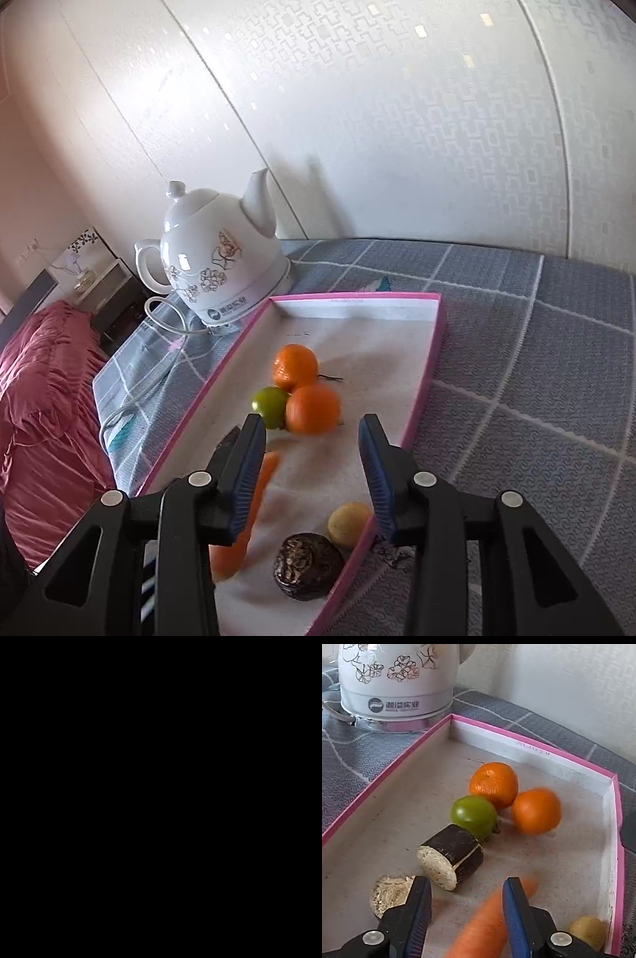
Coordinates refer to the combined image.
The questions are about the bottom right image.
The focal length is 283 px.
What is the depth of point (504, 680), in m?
0.40
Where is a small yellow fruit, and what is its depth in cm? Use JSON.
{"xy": [588, 931], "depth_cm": 14.7}
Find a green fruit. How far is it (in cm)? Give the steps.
Position in the image: (473, 816)
Edges: (455, 801), (496, 829)
Apparent span = √((496 - 455)² + (829 - 801)²) = 50 px
Real span ≈ 3.5 cm
Distance = focal length × real span / apparent span = 283 × 3.5 / 50 = 19.8 cm
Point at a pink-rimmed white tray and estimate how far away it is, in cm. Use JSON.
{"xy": [613, 821], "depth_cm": 22.2}
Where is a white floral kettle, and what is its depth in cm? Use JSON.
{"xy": [401, 660], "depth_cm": 25.1}
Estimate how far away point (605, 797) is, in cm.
26.4
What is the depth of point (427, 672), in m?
0.27
